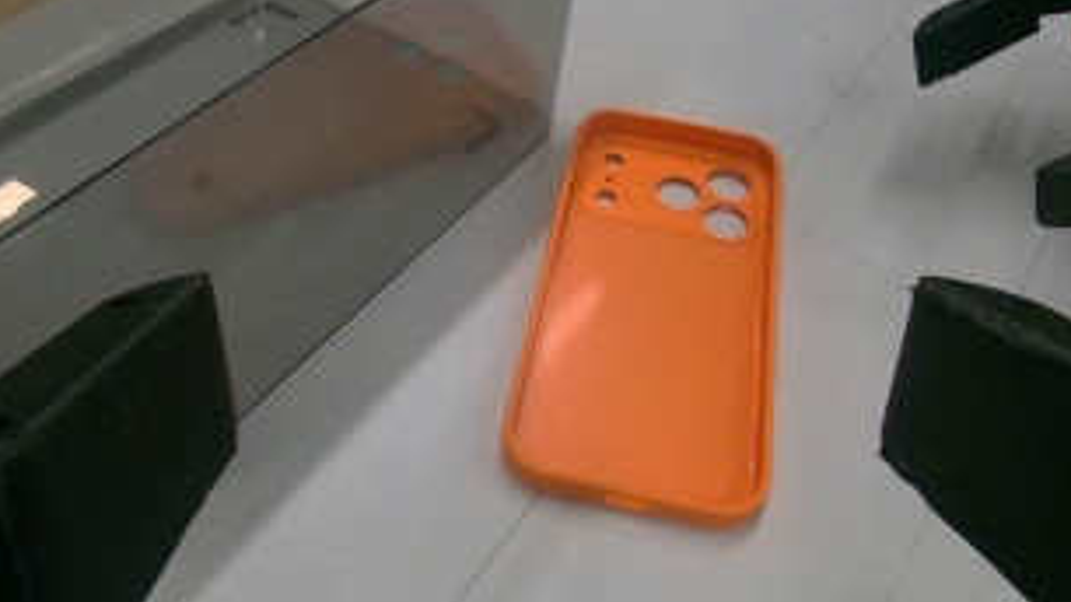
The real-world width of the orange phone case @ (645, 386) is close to 0.076m.
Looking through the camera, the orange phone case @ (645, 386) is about 0.232m away.
